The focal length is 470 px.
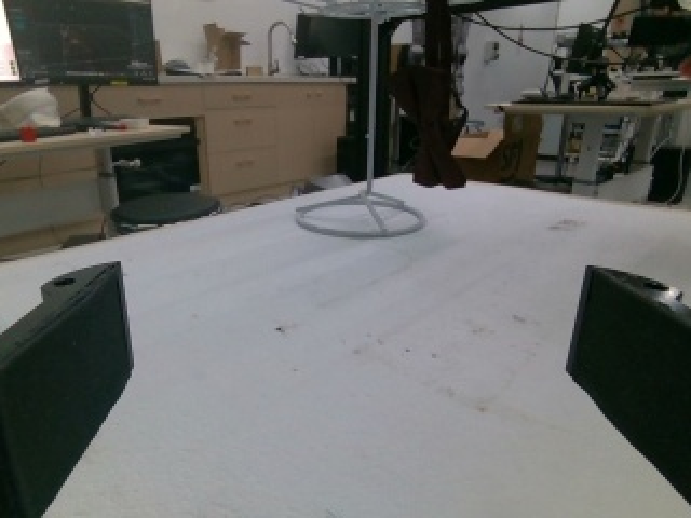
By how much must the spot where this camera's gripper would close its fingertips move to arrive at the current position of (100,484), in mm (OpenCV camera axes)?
(-88, 76, 48)

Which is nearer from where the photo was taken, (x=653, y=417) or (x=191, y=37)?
(x=653, y=417)

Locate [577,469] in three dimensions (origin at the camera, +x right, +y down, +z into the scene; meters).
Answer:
(0.086, 0.079, 0.183)

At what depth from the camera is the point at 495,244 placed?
43.5 centimetres

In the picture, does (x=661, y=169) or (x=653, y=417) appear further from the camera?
(x=661, y=169)

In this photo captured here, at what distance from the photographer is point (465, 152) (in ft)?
7.442

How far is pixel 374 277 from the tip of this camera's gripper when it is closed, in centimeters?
24.3

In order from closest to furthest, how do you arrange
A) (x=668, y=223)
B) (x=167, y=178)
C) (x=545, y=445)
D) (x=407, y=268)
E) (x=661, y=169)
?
(x=545, y=445) → (x=407, y=268) → (x=668, y=223) → (x=167, y=178) → (x=661, y=169)

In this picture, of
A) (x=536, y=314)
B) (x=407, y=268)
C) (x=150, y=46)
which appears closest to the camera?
(x=536, y=314)

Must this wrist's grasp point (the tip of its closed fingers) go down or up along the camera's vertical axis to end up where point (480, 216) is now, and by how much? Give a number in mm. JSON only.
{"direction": "up", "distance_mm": 52}

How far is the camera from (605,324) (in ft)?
0.285

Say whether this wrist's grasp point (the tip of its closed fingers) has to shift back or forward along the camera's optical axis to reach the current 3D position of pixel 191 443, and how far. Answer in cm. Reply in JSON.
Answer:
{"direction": "forward", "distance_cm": 7.0}

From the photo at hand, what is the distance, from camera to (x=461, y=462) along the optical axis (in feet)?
0.599

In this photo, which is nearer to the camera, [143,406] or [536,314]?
[143,406]

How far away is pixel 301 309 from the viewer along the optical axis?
29.9 cm

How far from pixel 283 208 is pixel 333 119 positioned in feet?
10.132

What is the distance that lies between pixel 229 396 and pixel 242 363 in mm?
28

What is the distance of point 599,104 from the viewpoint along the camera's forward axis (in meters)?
1.940

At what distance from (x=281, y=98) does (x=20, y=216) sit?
1.900m

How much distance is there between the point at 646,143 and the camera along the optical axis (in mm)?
2614

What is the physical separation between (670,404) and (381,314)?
0.745ft

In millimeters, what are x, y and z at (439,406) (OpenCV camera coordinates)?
(41, 66, 213)

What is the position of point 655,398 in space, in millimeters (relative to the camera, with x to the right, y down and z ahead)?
(47, 21, 76)

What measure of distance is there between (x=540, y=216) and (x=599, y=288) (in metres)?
0.471

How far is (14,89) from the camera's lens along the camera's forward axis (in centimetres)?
151.9

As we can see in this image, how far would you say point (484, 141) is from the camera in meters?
2.342
